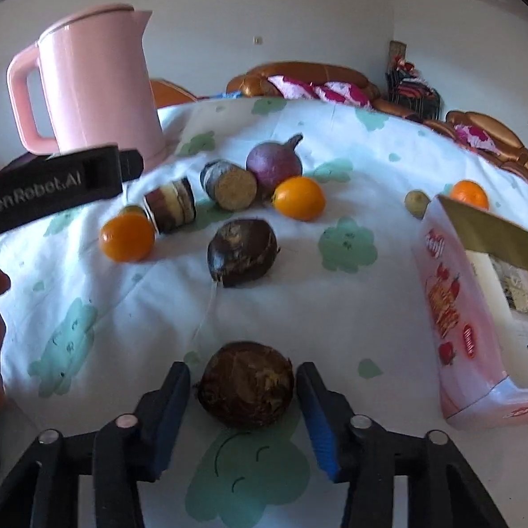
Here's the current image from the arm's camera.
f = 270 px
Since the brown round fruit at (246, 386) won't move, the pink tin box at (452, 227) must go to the left in the image to meet it.
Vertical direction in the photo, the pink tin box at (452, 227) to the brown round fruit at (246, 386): down.
